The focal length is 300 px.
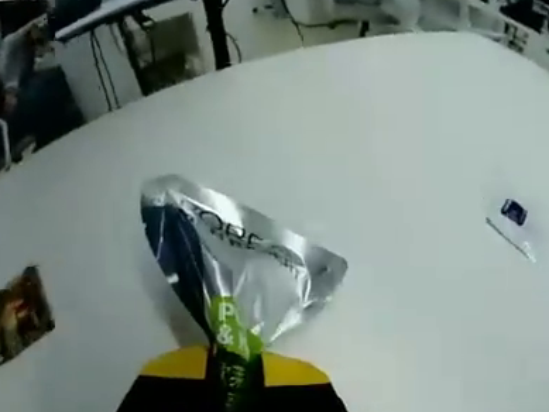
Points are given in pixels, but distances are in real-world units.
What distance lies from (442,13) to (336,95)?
5.141 ft

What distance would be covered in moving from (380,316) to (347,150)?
13.6cm

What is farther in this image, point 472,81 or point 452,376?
point 472,81

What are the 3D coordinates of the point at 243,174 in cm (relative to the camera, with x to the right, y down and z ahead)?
(-2.3, -2.3, 21.8)

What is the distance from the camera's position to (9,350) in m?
0.119

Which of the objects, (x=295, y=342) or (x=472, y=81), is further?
(x=472, y=81)

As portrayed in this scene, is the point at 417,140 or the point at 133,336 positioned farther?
the point at 417,140

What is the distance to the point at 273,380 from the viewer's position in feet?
0.273

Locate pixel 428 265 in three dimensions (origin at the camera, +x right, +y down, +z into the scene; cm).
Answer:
(9.2, 3.4, 15.8)

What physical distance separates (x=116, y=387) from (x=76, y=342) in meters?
0.039

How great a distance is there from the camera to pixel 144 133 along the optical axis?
0.884 feet

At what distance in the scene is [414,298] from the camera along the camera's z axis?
0.145 m

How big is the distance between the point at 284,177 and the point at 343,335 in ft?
0.387

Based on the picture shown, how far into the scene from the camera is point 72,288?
0.507 ft

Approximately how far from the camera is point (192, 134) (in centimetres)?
26.0

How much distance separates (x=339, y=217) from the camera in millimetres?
186

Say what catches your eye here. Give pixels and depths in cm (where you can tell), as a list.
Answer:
- table (425, 143): 23.7 cm
- pouch (234, 270)

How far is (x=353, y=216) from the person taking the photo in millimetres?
186
